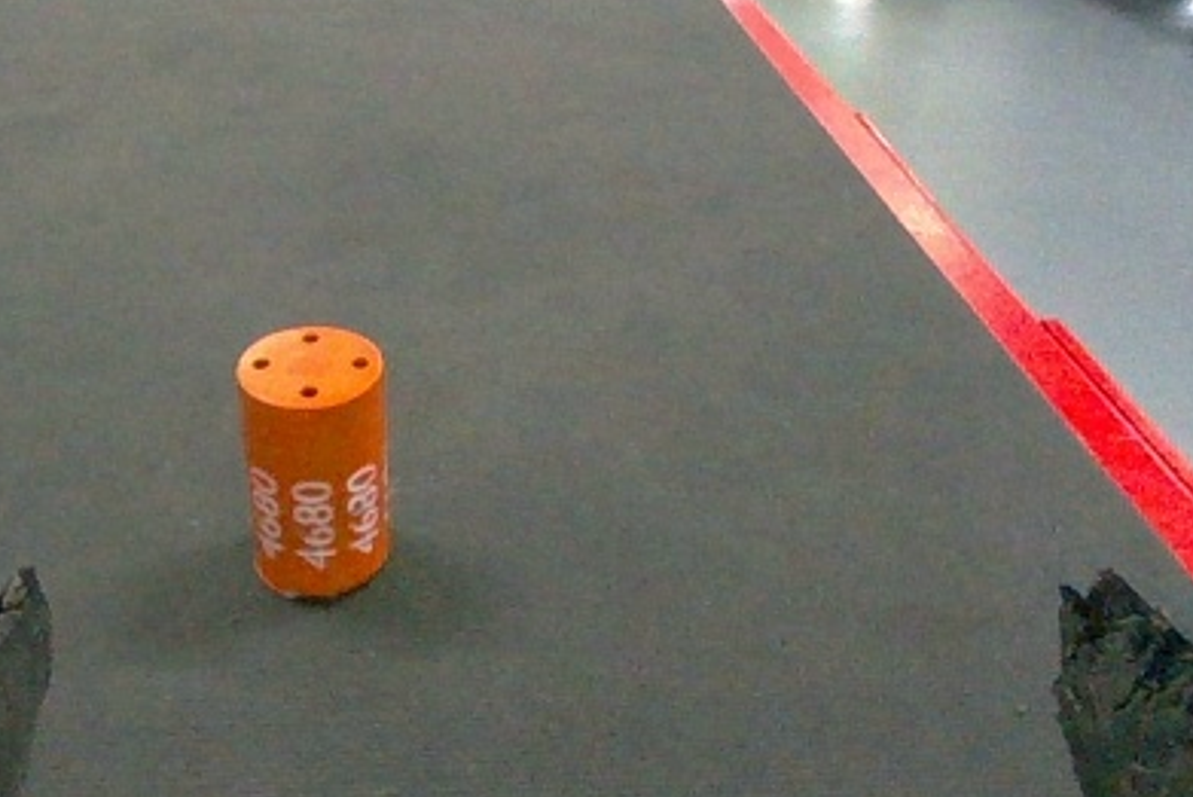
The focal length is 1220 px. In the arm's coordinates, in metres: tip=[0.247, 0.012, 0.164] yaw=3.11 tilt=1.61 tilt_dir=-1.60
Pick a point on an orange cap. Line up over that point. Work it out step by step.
Orange cap: pixel (315, 465)
Going straight down, the gripper lands: below the image
Gap right in the image ≈ -0.048 m
Gap up in the image ≈ 0.222 m
Image right, in the arm's axes = (cos(yaw), sin(yaw)) = (cos(3.11), sin(3.11)) = (-1.000, 0.032)
Image up, in the arm's axes = (-sin(yaw), cos(yaw)) = (-0.032, -1.000)
Move = gap right · image right + gap up · image up = -0.048 · (-1.000, 0.032) + 0.222 · (-0.032, -1.000) = (0.041, -0.224) m
Goal = tip + move = (0.247, 0.012) + (0.041, -0.224) = (0.288, -0.212) m
Length of the move = √(0.041² + (-0.224)²) = 0.228 m
Already lined up (within 0.02 m)? 0.228 ≥ 0.02, so no
